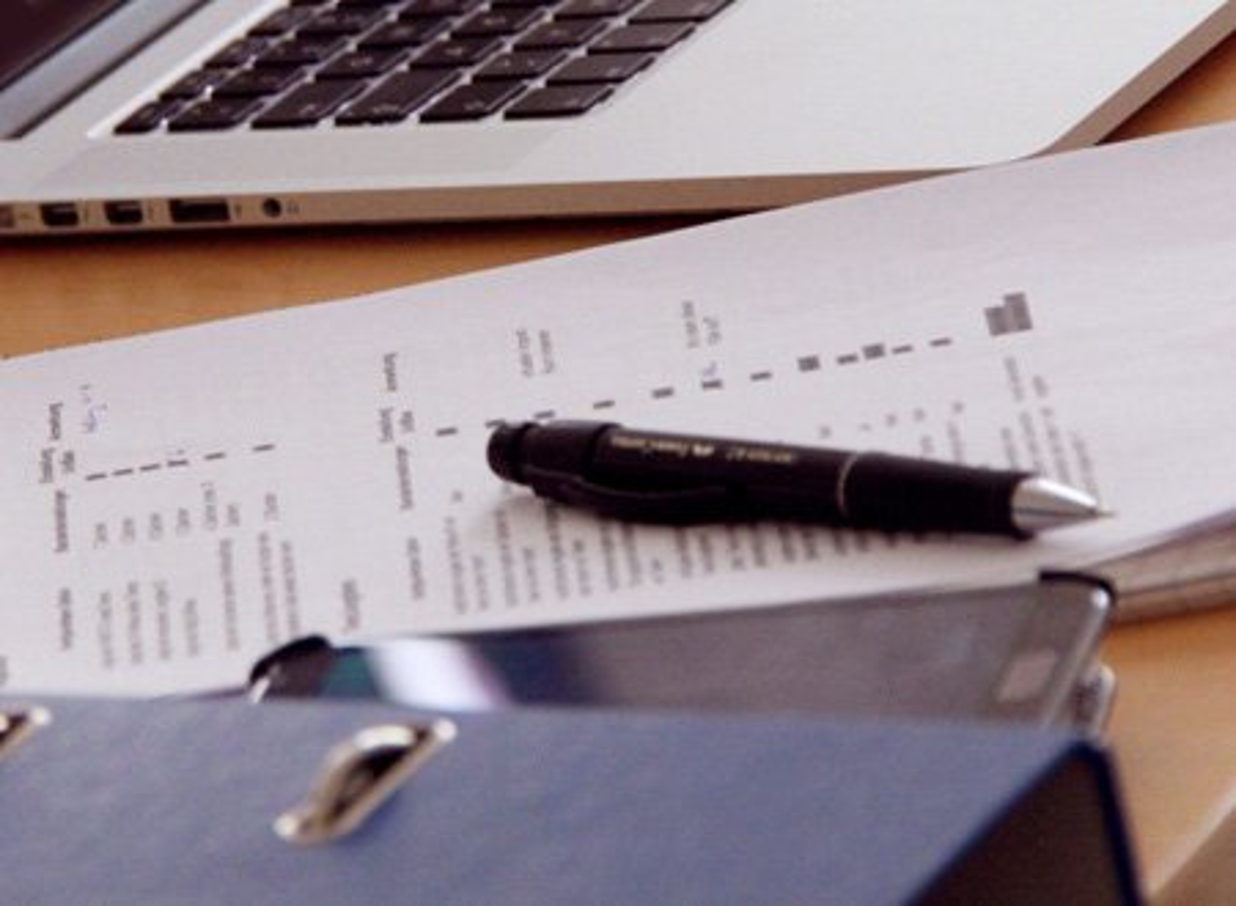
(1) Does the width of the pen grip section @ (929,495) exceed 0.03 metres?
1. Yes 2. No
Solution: 2. No
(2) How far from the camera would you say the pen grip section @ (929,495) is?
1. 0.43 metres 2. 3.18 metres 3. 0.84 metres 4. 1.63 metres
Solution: 3. 0.84 metres
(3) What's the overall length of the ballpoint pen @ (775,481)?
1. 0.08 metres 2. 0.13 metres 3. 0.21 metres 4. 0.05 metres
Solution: 2. 0.13 metres
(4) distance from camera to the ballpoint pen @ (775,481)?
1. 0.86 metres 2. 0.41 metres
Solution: 1. 0.86 metres
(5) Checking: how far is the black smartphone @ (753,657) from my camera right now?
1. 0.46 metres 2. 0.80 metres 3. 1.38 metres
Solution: 2. 0.80 metres
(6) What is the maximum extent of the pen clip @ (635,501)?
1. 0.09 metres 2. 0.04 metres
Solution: 2. 0.04 metres
